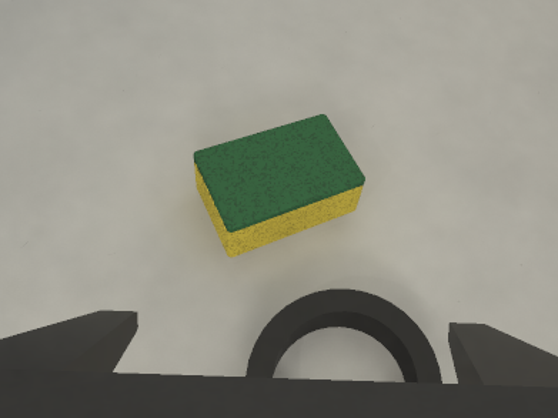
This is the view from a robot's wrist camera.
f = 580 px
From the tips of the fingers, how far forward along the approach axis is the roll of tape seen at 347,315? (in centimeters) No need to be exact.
19 cm.
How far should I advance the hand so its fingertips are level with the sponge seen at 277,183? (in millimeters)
The sponge seen at 277,183 is 229 mm ahead.
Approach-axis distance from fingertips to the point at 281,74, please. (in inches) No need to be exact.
About 14 in.
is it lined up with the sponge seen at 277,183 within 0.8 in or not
No
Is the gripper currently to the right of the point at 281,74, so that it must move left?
Yes
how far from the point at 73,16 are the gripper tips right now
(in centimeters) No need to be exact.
42 cm from the fingertips.
